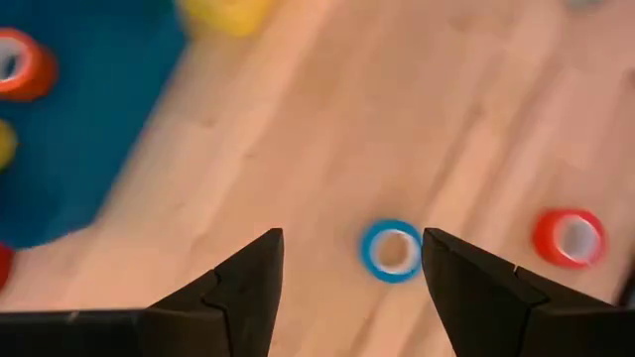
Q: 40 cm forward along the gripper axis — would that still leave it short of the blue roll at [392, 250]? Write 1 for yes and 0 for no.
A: 0
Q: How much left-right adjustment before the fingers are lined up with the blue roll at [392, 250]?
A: right: 64 mm
